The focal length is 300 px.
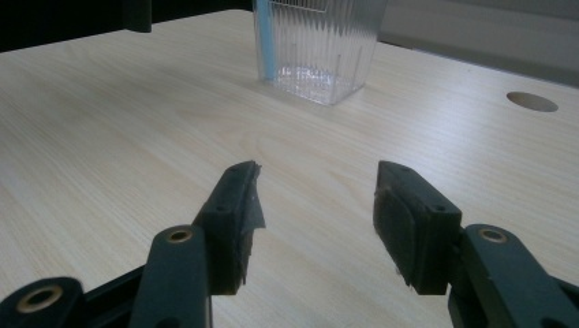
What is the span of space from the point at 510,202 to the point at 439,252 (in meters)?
0.170

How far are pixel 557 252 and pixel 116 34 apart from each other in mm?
559

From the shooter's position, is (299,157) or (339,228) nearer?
(339,228)

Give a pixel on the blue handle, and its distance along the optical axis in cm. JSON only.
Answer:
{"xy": [266, 41], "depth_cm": 29.5}

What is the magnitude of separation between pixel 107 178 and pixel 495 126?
0.331 meters

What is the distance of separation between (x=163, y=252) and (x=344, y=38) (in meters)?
0.240

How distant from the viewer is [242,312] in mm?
137

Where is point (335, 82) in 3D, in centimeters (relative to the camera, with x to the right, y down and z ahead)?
(4.3, -7.6, 27.7)

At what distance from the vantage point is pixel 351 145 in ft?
0.801

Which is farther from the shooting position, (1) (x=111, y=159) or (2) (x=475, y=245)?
(1) (x=111, y=159)

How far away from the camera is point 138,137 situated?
0.241 meters

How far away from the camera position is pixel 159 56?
38.2 centimetres

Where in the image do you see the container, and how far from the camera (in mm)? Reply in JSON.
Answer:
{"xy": [317, 47], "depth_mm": 264}

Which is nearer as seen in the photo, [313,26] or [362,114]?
[313,26]

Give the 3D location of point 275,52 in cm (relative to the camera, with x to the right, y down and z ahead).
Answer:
(-1.4, -11.1, 29.5)

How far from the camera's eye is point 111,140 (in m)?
0.236

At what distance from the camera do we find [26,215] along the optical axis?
6.88 inches

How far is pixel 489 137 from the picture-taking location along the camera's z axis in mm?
262

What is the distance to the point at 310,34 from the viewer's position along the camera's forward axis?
26.1 cm
